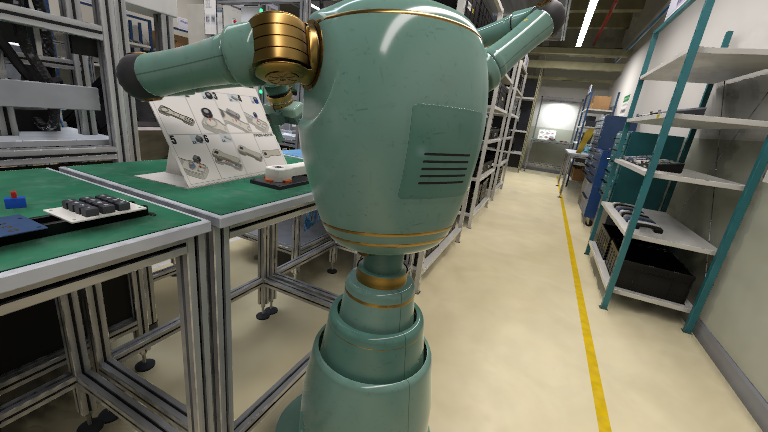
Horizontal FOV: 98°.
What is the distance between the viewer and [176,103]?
0.887 m

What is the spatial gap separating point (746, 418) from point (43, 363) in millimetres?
2768

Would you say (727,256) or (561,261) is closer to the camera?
(727,256)

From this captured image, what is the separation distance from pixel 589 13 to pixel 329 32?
6.861 meters

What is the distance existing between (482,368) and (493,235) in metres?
2.146

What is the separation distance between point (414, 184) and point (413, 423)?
0.588 m

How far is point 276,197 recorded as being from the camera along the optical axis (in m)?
0.866

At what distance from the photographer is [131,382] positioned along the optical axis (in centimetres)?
104.1

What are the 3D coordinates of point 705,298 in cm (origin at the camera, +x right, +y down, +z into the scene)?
(196.3, 50.4, 206.2)

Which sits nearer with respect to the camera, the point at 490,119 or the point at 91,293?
the point at 91,293

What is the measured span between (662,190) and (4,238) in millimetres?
4147

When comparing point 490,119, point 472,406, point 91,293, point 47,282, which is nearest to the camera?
point 47,282

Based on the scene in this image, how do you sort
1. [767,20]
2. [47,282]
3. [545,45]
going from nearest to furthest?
1. [47,282]
2. [767,20]
3. [545,45]

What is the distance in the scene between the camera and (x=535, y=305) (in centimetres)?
226.2

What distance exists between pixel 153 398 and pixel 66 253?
2.457 ft

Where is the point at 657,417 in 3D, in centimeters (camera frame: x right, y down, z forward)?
(117.8, 86.8, 145.5)

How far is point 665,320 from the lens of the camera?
7.432 ft

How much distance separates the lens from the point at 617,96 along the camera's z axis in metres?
6.667

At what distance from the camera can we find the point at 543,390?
153.1 centimetres

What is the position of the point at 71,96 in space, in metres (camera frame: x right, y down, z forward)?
(-0.941, -0.360, 1.017)

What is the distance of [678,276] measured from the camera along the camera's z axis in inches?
85.02

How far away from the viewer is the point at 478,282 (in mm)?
2492

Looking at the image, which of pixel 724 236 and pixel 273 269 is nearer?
pixel 273 269
